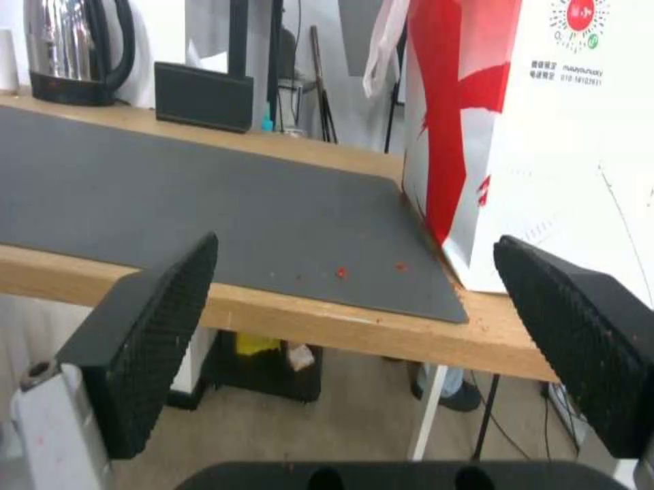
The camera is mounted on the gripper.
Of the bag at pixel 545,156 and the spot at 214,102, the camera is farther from the spot at 214,102.
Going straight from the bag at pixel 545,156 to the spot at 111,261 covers 0.367 m.
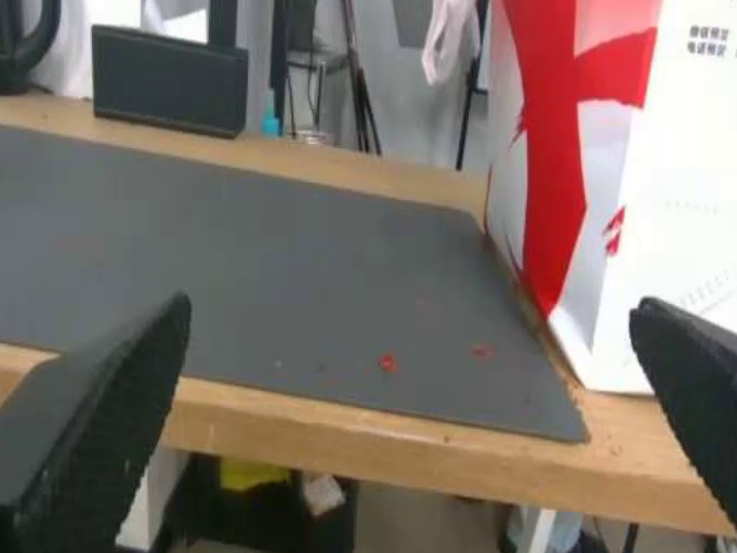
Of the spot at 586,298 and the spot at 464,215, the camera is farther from the spot at 464,215.
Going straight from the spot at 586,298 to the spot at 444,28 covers 0.174 m.
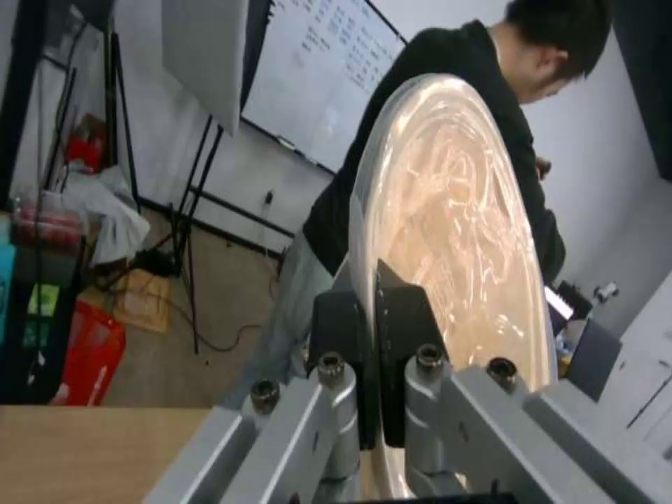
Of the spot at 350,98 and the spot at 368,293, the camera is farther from the spot at 350,98.
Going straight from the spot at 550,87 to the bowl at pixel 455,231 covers 0.827 m.
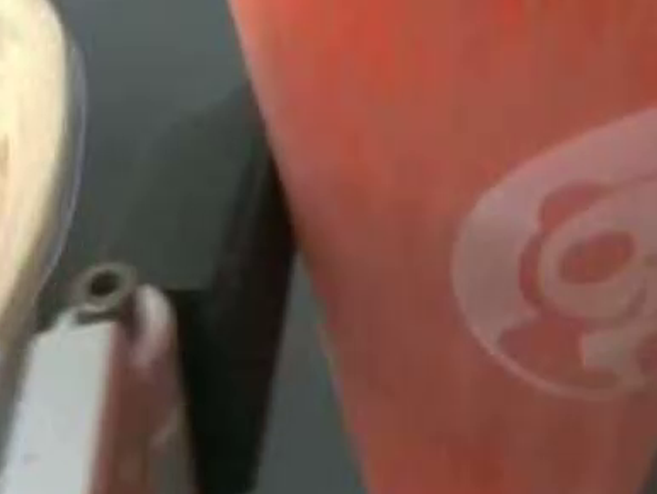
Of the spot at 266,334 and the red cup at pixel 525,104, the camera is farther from the spot at 266,334.
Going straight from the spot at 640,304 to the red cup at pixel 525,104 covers 0.030 m.
